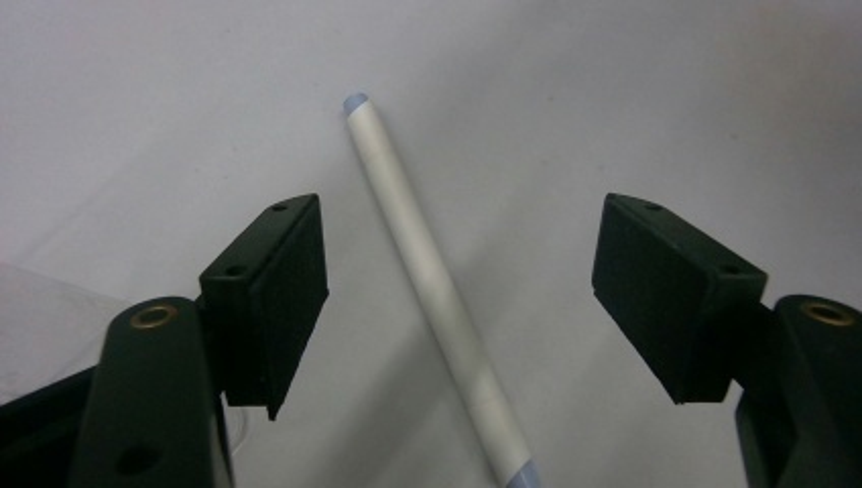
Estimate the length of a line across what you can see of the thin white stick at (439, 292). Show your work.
Physical size ≈ 1.2 cm
Opposite edges: (420, 302), (453, 287)
Size in pixels = √((453 − 420)² + (302 − 287)²) = 36 px
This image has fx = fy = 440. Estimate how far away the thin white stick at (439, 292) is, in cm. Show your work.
Distance = focal length × physical size / size in pixels = 440 × 1.2 / 36 = 14.7 cm
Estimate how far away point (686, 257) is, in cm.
7.7
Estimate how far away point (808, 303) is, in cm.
7.0
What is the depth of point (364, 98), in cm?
17.1
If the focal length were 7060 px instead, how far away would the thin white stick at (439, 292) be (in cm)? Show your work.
Distance = focal length × physical size / size in pixels = 7060 × 1.2 / 36 = 235.3 cm
